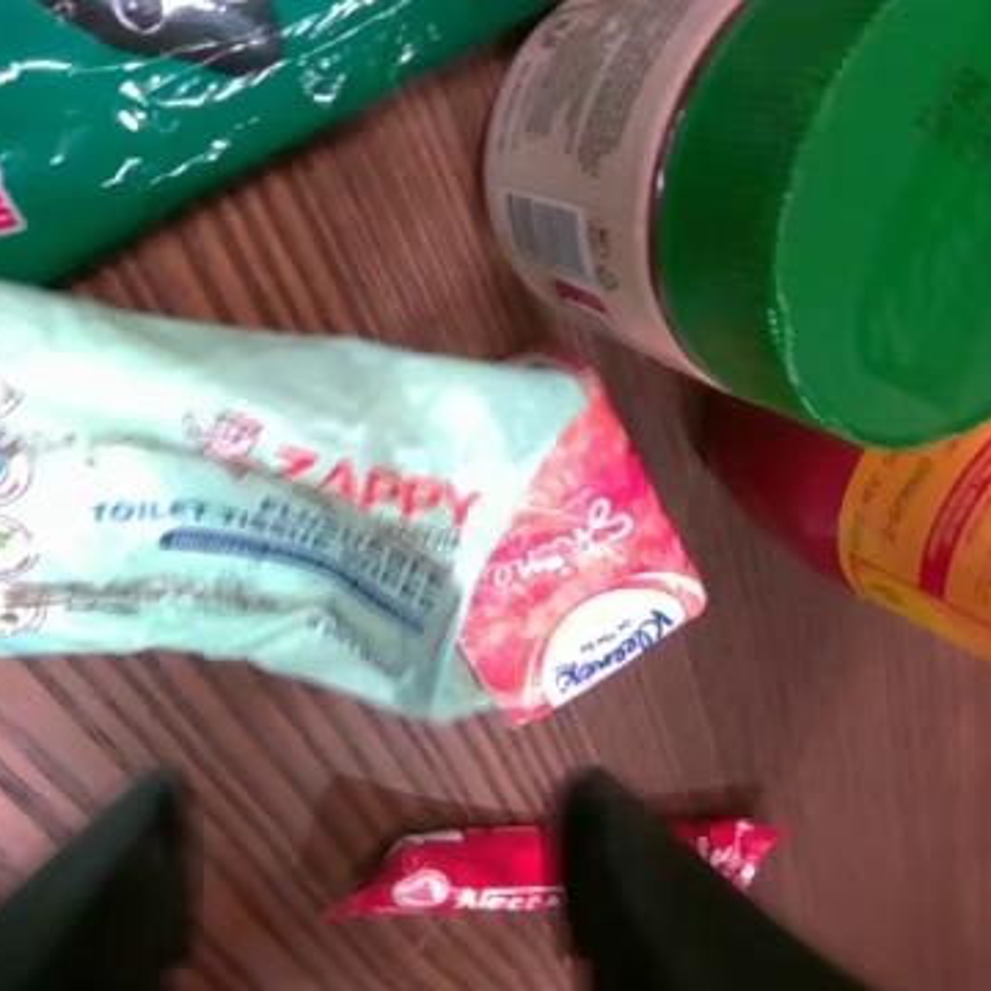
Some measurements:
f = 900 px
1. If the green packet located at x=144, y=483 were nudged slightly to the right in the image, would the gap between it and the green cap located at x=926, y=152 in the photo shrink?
yes
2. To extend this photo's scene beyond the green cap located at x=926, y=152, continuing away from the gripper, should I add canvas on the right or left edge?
right
